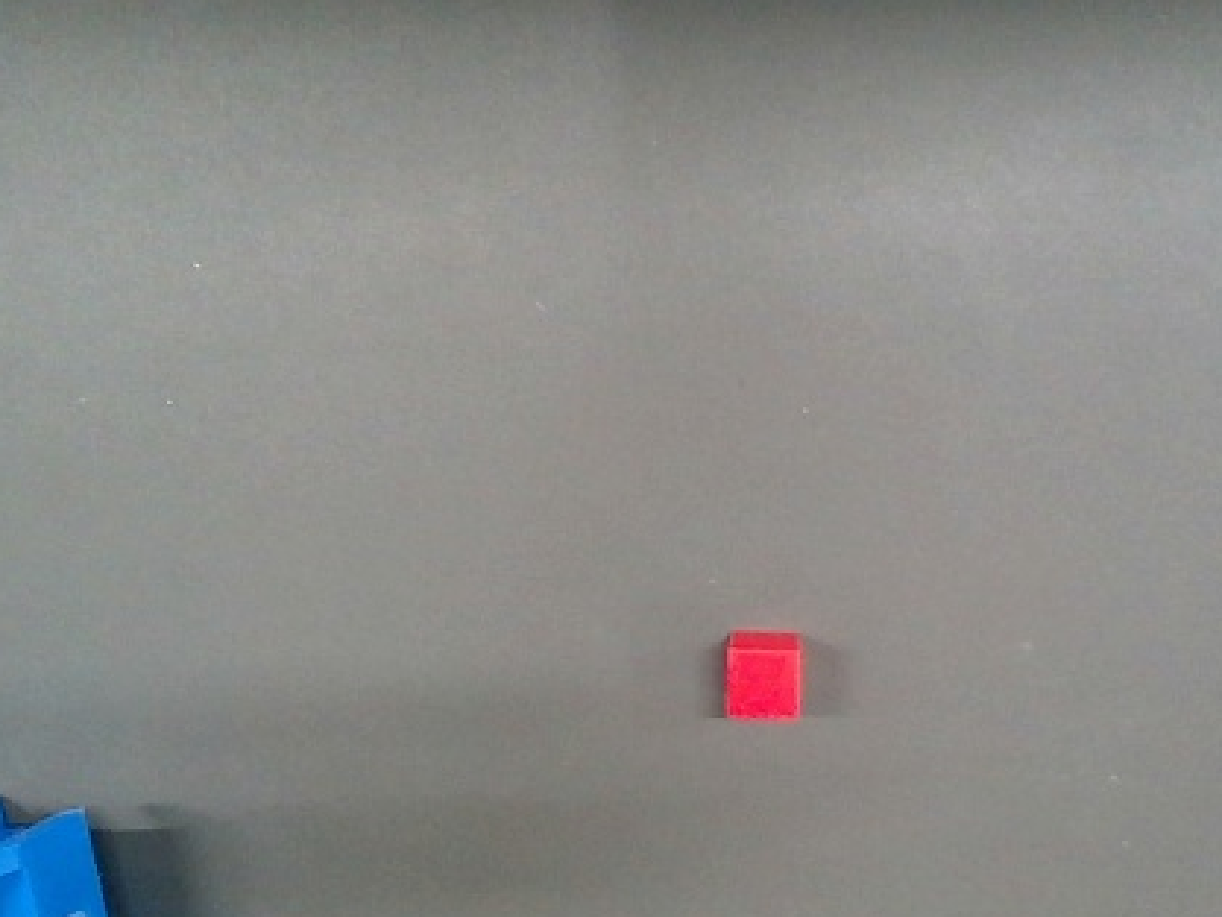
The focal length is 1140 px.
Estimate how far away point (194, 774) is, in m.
0.610
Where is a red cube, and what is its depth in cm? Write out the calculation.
Location: (766, 675)
Edge pixels: (722, 675), (801, 675)
Size in pixels = 801 - 722 = 79 px
Real size ≈ 3.9 cm
Distance from the camera = focal length × real size / size in pixels = 1140 × 3.9 / 79 = 56.3 cm
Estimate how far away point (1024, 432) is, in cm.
56.4
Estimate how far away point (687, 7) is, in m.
0.529
